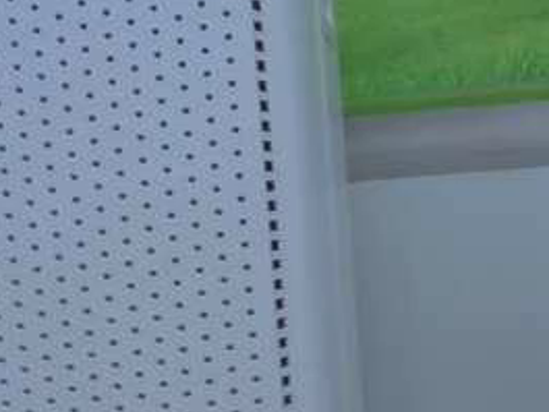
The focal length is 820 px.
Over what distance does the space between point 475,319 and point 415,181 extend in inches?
7.95

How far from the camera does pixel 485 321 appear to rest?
105.5cm

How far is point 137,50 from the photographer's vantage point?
1.941ft

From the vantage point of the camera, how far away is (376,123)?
3.553 feet

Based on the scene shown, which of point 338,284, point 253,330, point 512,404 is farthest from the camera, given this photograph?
point 512,404

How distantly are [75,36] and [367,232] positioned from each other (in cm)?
57.2

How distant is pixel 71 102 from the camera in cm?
60.1

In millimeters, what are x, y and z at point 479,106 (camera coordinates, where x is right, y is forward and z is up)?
(269, 1054, 129)

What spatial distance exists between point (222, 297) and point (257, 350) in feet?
0.149

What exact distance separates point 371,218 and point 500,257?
17.9cm

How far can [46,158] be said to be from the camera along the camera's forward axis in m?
0.605

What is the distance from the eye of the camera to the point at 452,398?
1065mm

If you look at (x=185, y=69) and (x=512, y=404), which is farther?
(x=512, y=404)

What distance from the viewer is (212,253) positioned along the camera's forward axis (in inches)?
22.94

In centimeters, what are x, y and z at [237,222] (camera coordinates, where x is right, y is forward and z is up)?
(-2.4, 57.9, -1.3)

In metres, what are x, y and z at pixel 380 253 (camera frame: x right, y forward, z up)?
(0.143, 1.084, -0.065)

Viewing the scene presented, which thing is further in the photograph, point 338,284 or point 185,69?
point 338,284

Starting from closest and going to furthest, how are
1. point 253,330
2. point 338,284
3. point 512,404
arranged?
1. point 253,330
2. point 338,284
3. point 512,404

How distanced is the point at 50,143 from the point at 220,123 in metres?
0.122

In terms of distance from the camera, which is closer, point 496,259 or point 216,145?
point 216,145

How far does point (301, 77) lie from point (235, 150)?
0.242 feet

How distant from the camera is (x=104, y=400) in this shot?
0.598 m

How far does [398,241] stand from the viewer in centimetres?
107.9
